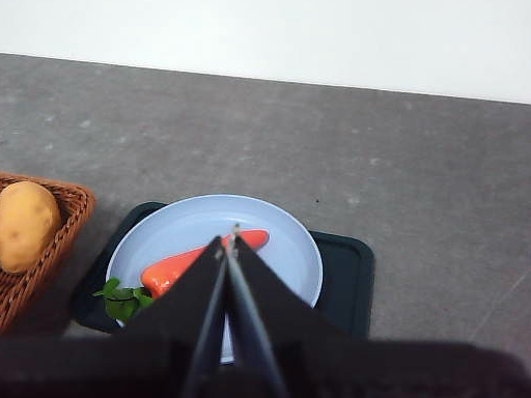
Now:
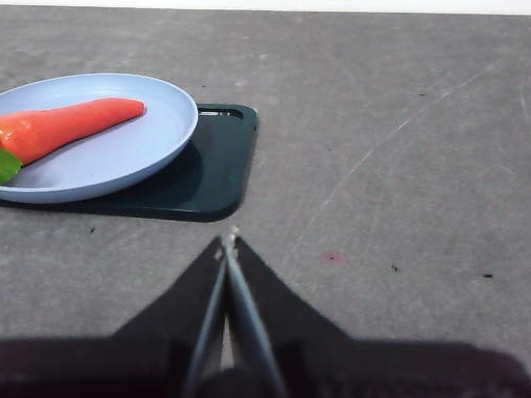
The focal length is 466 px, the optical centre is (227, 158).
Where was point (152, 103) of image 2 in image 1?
[274, 231]
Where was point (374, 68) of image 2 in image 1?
[490, 191]
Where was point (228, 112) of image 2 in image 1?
[345, 247]
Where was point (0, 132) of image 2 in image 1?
[156, 283]
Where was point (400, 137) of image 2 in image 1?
[517, 299]
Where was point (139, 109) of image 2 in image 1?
[264, 239]
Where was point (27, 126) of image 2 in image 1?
[176, 276]
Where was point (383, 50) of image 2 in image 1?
[498, 162]
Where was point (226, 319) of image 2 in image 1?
on the gripper
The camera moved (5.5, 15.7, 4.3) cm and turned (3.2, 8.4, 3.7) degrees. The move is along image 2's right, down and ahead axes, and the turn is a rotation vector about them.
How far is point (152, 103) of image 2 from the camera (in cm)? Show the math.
In image 1: (274, 231)
Lens distortion: small
Corrected for the turn = (274, 231) rotated by (-3.2, -8.4, -3.7) degrees = (211, 257)
Disparity in y = 257 - 103 = 154 px
Pixels from centre = 257 - 158 = 99 px
Depth = (focal length * move down - pixels from centre * move ahead) / disparity = (466 * 15.7 - 99 * 4.3) / 154 = (7316.2 - 425.7) / 154 = 6890.5 / 154 = 44.7 cm
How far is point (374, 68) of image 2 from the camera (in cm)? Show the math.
In image 1: (490, 191)
Lens distortion: small
Corrected for the turn = (490, 191) rotated by (-3.2, -8.4, -3.7) degrees = (409, 200)
Disparity in y = 200 - 68 = 132 px
Pixels from centre = 200 - 158 = 42 px
Depth = (focal length * move down - pixels from centre * move ahead) / disparity = (466 * 15.7 - 42 * 4.3) / 132 = (7316.2 - 180.6) / 132 = 7135.6 / 132 = 54.1 cm
